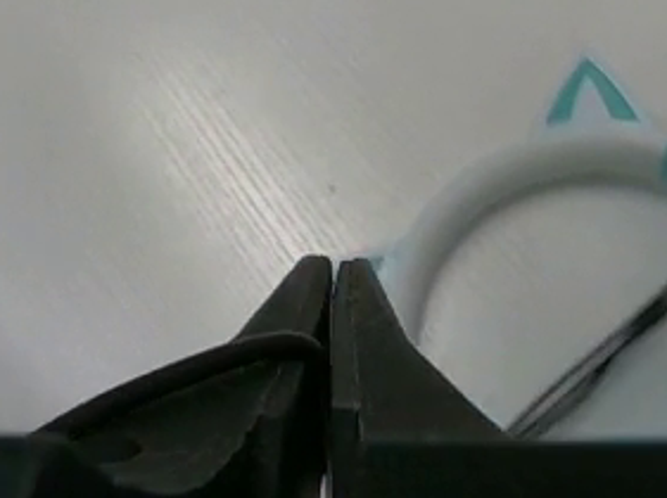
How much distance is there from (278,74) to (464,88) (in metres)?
0.087

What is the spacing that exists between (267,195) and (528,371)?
0.136 meters

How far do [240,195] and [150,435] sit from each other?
342 millimetres

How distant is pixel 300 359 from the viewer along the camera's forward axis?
0.102m

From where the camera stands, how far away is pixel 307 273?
13.3cm

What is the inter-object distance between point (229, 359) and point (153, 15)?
0.377 m

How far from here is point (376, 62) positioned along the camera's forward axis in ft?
1.416

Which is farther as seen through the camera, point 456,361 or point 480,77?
point 480,77

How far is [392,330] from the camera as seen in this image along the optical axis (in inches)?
4.40

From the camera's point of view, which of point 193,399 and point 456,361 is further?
point 456,361

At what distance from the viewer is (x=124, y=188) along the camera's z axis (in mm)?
425

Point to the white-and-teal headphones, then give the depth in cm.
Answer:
(537, 181), 39.8 cm

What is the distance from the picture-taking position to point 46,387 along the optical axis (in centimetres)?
40.4

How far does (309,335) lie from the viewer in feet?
0.356

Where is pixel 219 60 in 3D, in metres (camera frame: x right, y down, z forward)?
(-0.054, -0.090, 0.438)

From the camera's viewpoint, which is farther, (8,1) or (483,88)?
(8,1)

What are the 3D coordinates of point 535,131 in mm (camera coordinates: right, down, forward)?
(86, -50, 390)

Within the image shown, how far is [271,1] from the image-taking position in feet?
1.458
